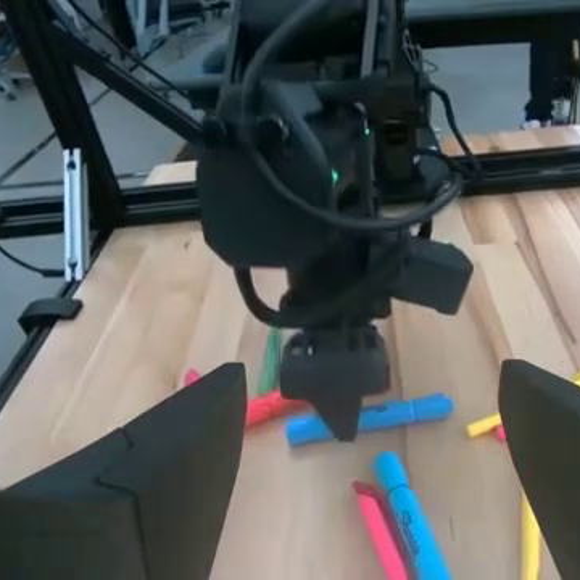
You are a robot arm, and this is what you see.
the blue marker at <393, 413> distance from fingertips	274 millimetres
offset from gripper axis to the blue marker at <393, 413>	37 millimetres right / 155 millimetres down
